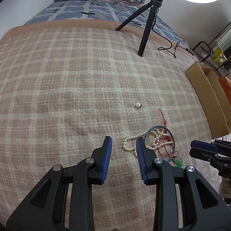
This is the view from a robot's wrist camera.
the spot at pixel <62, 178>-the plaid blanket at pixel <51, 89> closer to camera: the spot at pixel <62, 178>
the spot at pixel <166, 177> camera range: 5.9 centimetres
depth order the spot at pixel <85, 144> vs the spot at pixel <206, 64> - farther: the spot at pixel <206, 64>
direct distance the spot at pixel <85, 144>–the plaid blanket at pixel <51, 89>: 10.6 centimetres
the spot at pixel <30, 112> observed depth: 13.3 centimetres
